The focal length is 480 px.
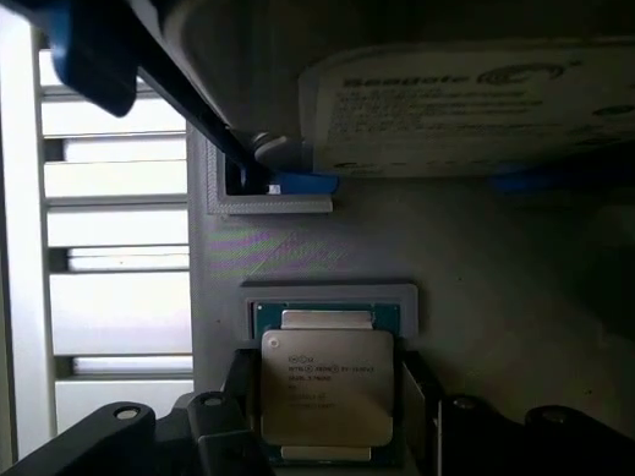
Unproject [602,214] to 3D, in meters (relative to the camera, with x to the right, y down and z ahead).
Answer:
(0.093, -0.008, 0.161)

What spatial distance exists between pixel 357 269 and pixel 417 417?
52 millimetres

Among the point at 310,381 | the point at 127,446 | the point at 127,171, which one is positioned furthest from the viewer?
the point at 127,171

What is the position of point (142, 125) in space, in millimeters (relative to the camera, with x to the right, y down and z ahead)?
(-61, -39, 164)

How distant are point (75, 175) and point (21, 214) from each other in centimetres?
2.4

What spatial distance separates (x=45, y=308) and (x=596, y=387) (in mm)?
191

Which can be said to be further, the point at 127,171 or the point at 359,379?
the point at 127,171

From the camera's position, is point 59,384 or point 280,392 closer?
point 280,392

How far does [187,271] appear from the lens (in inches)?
6.53

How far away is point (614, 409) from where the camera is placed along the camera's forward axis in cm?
16.7

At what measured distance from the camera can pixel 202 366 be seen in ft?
0.526

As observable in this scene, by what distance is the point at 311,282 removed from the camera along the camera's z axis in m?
0.159

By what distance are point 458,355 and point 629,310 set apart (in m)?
0.058

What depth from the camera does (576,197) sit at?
0.161m

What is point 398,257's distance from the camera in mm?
160

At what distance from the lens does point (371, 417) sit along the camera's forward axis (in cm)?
14.4

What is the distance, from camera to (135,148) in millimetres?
165

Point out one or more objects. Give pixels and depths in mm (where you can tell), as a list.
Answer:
- cpu (326, 387): 144 mm
- hard drive (485, 105)
- grey holder (326, 296): 151 mm
